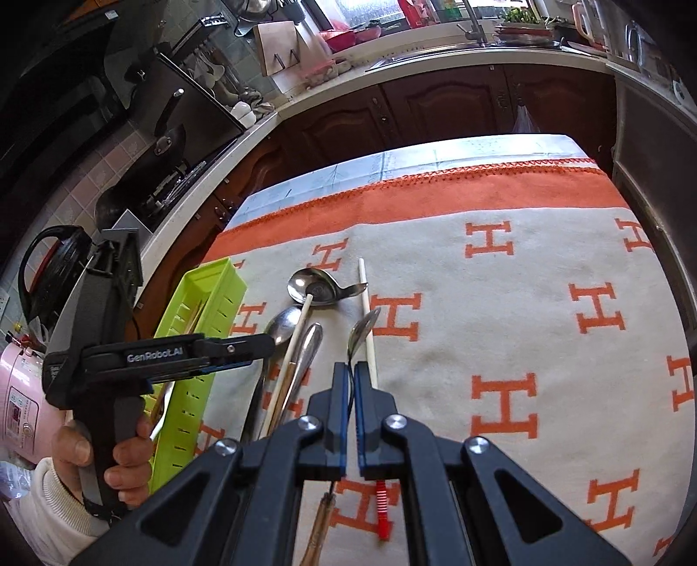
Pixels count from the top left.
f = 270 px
distance from camera to the spot at pixel (160, 348)	0.12m.
distance from camera to the spot at pixel (256, 469)	0.06m.
distance from camera to the spot at pixel (356, 467)	0.16m.
